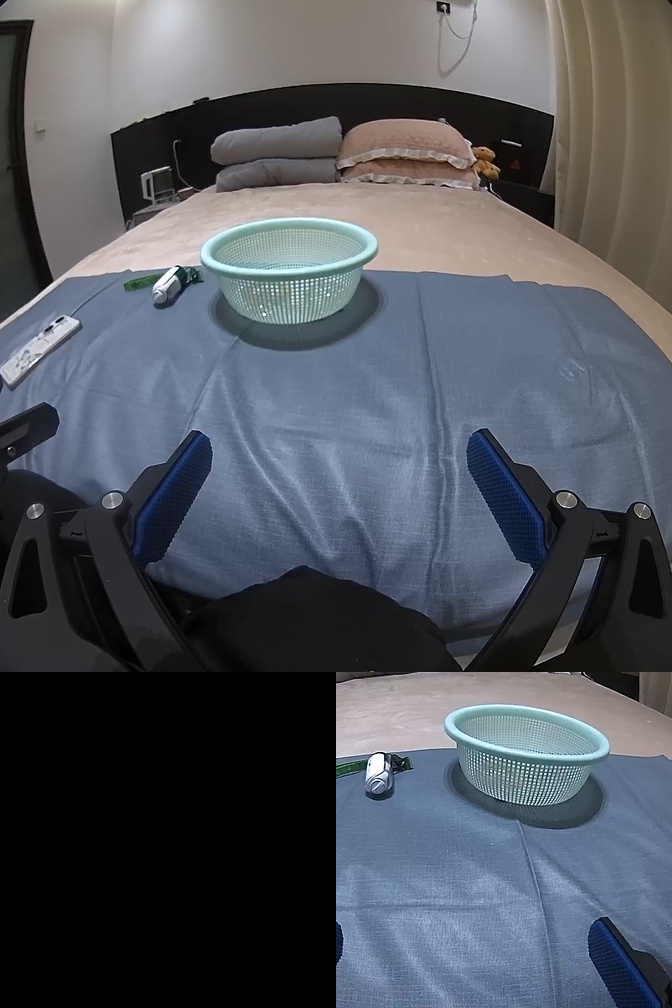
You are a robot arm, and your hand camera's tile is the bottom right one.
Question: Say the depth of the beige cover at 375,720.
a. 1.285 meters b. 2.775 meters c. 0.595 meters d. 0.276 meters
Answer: c.

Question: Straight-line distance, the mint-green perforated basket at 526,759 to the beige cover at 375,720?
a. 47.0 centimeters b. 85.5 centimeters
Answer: a.

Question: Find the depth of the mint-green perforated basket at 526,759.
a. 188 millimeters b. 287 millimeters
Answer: b.

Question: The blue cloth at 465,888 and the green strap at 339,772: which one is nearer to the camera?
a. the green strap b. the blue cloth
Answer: b.

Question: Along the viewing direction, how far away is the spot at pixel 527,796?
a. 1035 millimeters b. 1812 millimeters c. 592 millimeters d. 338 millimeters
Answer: d.

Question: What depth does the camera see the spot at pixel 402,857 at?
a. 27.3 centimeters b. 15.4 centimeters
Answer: a.

